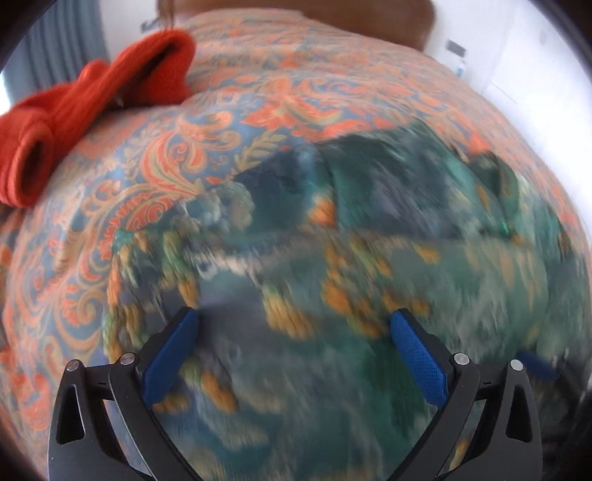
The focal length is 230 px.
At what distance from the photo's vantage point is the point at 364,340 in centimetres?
9.4

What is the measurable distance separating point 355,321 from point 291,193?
8.0 centimetres

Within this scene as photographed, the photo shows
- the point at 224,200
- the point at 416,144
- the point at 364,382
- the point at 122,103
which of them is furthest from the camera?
the point at 122,103

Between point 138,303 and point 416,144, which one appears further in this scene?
point 416,144

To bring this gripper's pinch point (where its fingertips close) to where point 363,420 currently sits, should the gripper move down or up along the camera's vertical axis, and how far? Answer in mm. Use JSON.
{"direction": "down", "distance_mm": 43}

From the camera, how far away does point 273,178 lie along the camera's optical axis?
14.2cm

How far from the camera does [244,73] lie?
292 mm

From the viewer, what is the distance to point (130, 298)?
0.300 ft

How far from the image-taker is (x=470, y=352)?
94 millimetres

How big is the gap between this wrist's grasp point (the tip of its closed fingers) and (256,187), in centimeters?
7.4

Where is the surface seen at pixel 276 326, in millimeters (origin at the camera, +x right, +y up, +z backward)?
(-8, -35, -94)

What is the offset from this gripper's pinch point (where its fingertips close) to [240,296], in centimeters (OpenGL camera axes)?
(-2.4, 1.1, 3.0)

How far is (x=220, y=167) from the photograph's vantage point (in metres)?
0.152

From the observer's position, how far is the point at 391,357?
9.0 centimetres

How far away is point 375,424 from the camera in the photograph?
7.4cm

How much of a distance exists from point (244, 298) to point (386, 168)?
12.1 centimetres

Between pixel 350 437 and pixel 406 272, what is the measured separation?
8.9 centimetres

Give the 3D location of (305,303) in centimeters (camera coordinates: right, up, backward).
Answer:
(0.5, -2.7, -10.0)

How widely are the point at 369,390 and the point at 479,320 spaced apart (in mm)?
92

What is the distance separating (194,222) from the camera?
0.404 ft

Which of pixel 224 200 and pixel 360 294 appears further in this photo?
pixel 224 200

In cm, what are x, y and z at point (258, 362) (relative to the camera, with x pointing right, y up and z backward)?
(-1.4, -4.9, -8.4)

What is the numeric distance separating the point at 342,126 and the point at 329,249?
13.7 centimetres

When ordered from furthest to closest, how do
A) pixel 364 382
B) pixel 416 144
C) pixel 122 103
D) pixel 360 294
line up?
pixel 122 103, pixel 416 144, pixel 360 294, pixel 364 382

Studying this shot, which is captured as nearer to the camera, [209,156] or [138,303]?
[138,303]

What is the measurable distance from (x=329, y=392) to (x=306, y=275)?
0.055 metres

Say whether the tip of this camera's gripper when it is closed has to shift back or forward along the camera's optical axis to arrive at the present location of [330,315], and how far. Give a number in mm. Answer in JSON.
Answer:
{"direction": "back", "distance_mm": 32}
